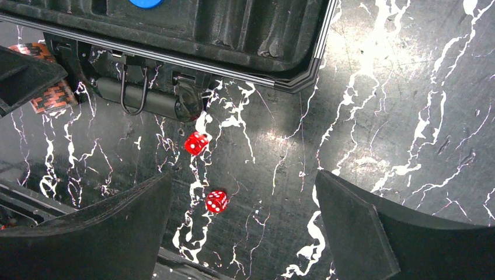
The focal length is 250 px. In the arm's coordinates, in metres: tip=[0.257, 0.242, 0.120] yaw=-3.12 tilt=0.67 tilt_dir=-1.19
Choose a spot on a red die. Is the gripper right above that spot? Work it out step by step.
Red die: at (197, 142)
Spot straight below the gripper: (267, 134)
Gap right in the image ≈ -0.068 m
Gap up in the image ≈ -0.008 m
Image right, in the arm's axes = (cos(yaw), sin(yaw)) = (cos(-3.12), sin(-3.12)) = (-1.000, -0.022)
Image up, in the arm's axes = (-sin(yaw), cos(yaw)) = (0.022, -1.000)
Move = gap right × image right + gap up × image up = -0.068 × (-1.000, -0.022) + (-0.008) × (0.022, -1.000) = (0.068, 0.009) m
New position = tip + move = (0.257, 0.242) + (0.068, 0.009) = (0.325, 0.251) m
Length of the move = √(0.068² + 0.009²) = 0.069 m
Lined up (within 0.02 m)? 0.069 ≥ 0.02, so no
